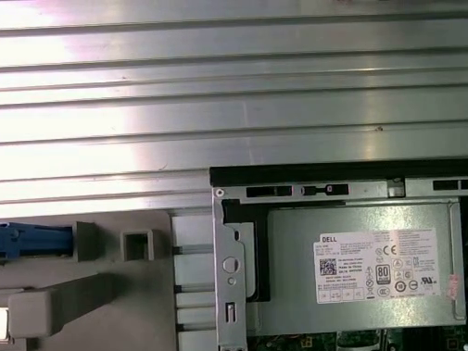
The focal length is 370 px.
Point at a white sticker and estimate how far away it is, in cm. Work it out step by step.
Location: (362, 266)
Opposite edges: (315, 269), (436, 261)
Span in pixels = sqrt((436 - 315)^2 + (269 - 261)^2) = 121 px
Actual span ≈ 7.6 cm
Distance = focal length * actual span / span in pixels = 370 * 7.6 / 121 = 23.2 cm
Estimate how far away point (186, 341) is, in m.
0.377
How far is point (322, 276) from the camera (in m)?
0.224
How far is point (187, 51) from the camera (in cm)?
38.7
